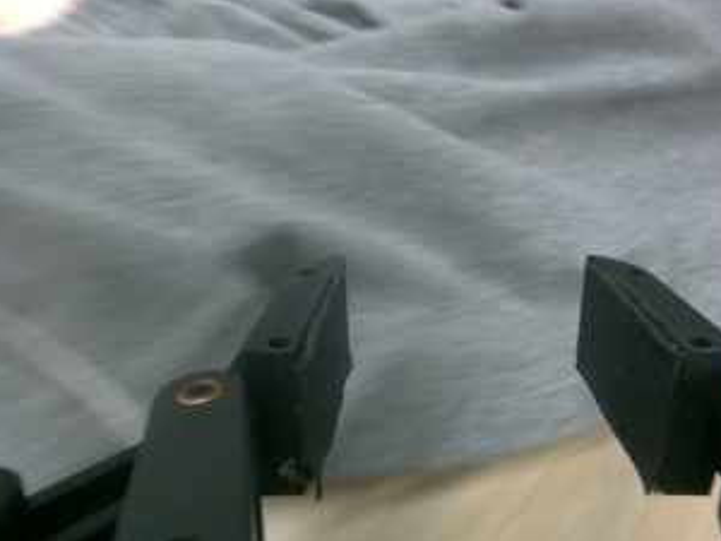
Say the depth of point (467, 489). Use m. Return JSON.
=> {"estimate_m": 0.136}
Where along the depth axis is point (318, 215), counting from the camera in m? Return JSON.
=> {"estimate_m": 0.146}
Compute the depth of point (195, 217) in camera coordinates. Use m. Return JSON.
=> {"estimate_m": 0.137}
does point (222, 385) exceed 0.033 meters in distance from the camera
Return JSON.
=> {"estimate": true}
What is the distance between the camera and point (203, 527) in m? Return JSON.
=> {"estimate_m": 0.052}
how far is point (195, 217) from point (222, 385) in real life
Use m. Return JSON.
=> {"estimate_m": 0.074}
